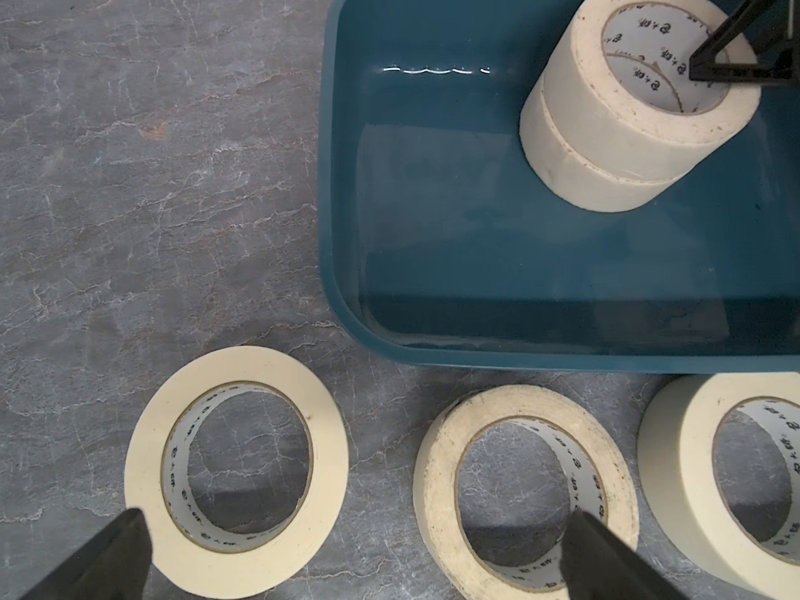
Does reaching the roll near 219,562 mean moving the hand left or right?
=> Left.
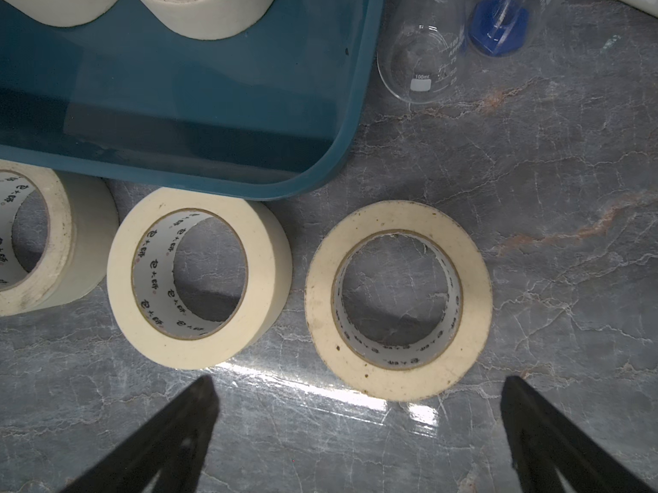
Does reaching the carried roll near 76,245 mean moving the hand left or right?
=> Left.
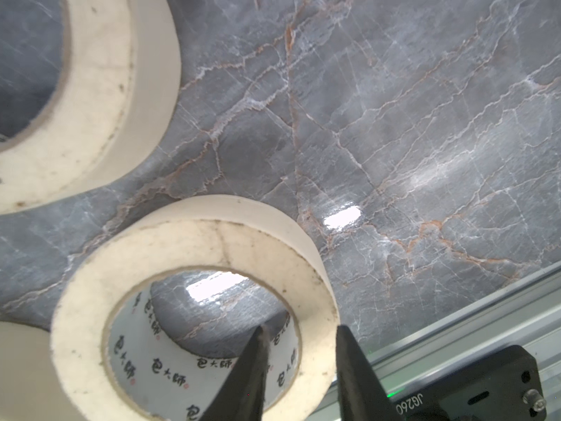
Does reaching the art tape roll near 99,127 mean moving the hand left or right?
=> Left.
